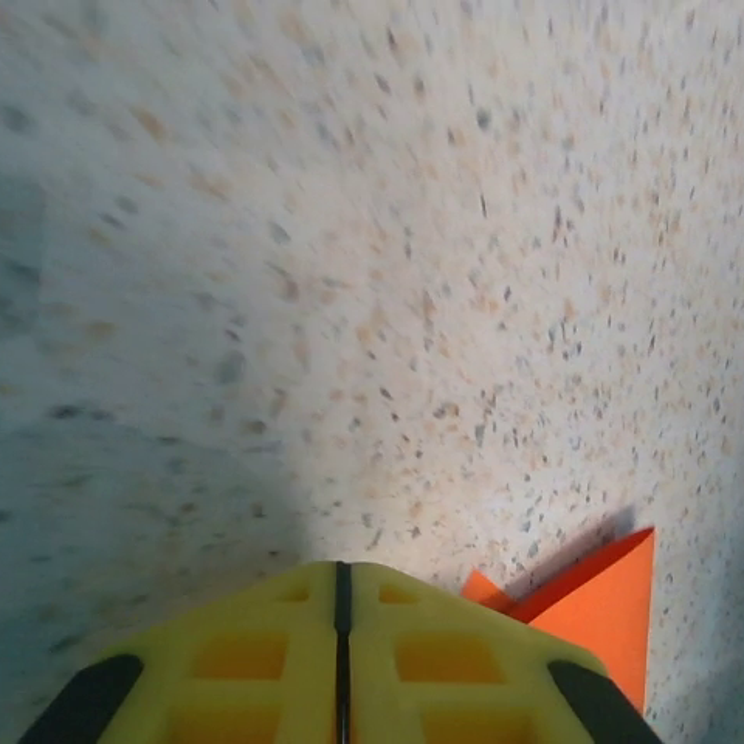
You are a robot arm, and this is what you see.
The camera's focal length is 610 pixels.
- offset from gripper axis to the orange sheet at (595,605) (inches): right by 2.4 / down by 1.7
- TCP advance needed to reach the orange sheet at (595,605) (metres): 0.036
